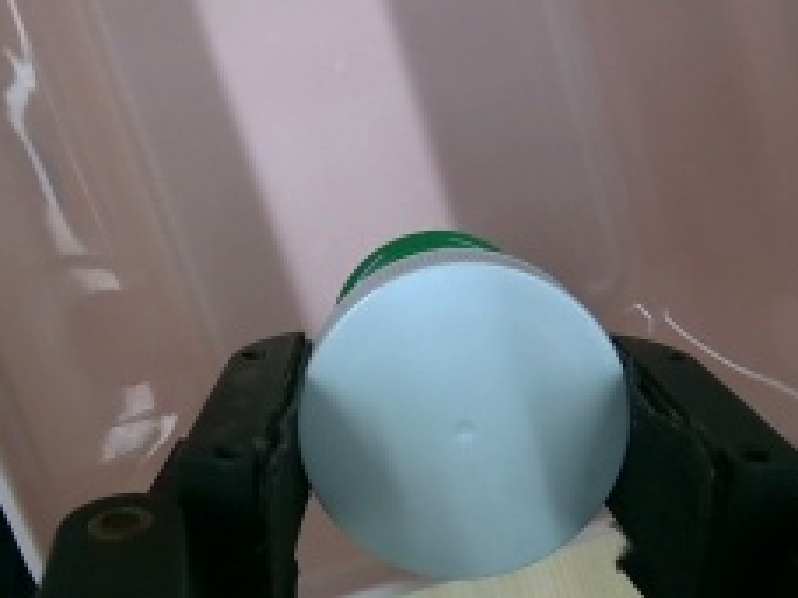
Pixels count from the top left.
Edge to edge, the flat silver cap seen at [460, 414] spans 39 mm.
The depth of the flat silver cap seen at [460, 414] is 89 mm.
